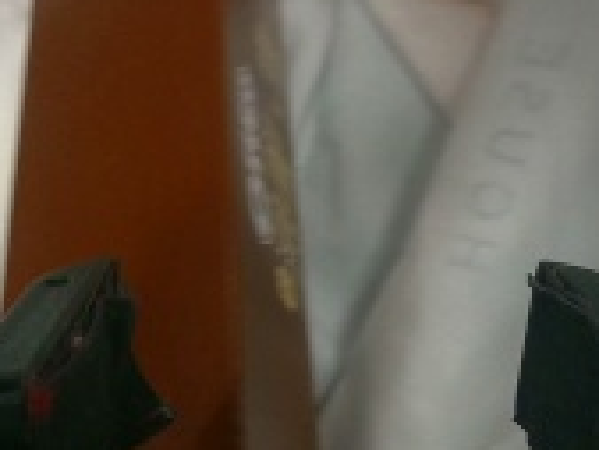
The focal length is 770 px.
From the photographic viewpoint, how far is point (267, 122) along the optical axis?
0.188 m

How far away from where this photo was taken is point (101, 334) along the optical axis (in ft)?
0.291

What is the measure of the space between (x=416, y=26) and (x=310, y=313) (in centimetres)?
8.8

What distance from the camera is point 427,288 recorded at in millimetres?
174

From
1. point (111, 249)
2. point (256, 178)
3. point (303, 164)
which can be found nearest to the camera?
point (111, 249)

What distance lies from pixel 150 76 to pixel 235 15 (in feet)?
0.087

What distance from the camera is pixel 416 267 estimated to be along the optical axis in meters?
0.177

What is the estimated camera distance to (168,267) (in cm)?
14.2

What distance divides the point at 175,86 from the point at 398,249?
82 mm

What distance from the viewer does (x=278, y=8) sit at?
0.755 ft

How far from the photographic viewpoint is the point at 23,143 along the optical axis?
16.0 centimetres

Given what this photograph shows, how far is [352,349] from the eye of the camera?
199 mm

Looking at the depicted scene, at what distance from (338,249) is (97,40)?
8.6 centimetres

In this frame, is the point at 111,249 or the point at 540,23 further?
the point at 540,23

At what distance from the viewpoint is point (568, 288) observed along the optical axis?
0.311 ft

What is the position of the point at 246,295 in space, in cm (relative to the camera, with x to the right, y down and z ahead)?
(-1.0, 1.3, 14.3)

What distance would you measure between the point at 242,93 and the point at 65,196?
0.044 meters

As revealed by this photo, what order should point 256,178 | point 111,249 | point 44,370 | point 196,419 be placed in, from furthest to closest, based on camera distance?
point 256,178 → point 111,249 → point 196,419 → point 44,370

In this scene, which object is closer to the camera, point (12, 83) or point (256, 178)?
point (256, 178)

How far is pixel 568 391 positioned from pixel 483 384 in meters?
0.079

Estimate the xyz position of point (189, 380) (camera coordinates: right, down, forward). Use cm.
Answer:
(-1.9, 2.6, 12.8)

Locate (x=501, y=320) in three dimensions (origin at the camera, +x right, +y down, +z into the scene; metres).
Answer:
(0.043, 0.021, 0.167)
